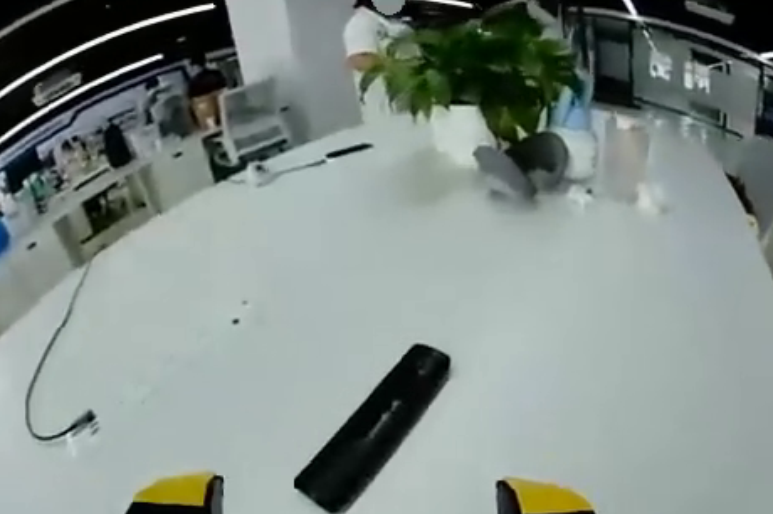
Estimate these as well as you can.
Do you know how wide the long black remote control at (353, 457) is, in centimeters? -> 4.0 centimeters.
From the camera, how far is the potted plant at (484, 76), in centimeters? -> 44.1 centimeters.
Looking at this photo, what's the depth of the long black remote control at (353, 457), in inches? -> 8.8 inches.
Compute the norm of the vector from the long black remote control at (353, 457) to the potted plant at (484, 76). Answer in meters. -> 0.539 meters.
